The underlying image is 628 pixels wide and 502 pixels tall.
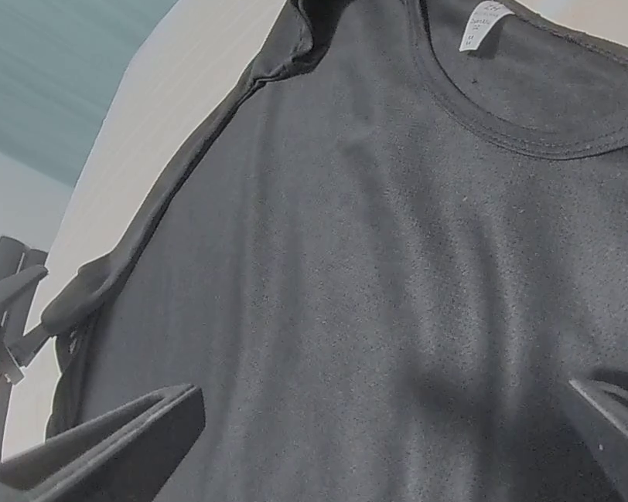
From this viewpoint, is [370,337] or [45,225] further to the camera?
[45,225]

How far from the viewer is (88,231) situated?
25.02 inches

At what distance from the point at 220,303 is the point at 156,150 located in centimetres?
33.3

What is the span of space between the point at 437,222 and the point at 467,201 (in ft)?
0.05

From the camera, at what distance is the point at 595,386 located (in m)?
0.08

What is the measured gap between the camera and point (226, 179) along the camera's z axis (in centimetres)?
29.8

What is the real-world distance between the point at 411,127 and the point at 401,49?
6.1 centimetres

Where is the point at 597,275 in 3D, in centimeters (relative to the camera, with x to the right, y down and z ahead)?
(8.5, 1.0, 10.4)

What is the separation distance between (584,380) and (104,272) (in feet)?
1.47

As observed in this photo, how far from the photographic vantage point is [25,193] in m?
2.16

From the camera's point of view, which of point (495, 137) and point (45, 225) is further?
point (45, 225)

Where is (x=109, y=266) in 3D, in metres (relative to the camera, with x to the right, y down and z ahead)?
(-0.224, 0.021, 0.424)

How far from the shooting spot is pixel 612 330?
0.312ft

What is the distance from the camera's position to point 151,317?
31.4cm

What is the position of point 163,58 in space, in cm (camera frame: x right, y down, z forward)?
(-33.7, -40.4, 78.9)

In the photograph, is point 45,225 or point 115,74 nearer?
point 115,74

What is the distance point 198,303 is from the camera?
10.49 inches

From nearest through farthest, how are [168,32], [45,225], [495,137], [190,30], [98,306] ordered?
[495,137], [98,306], [190,30], [168,32], [45,225]

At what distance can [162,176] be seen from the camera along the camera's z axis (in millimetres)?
408

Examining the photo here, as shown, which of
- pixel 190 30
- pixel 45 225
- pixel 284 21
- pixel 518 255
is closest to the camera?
pixel 518 255

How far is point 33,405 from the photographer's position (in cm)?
56.6

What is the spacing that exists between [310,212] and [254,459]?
12.4cm

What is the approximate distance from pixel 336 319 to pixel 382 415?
4.7 centimetres
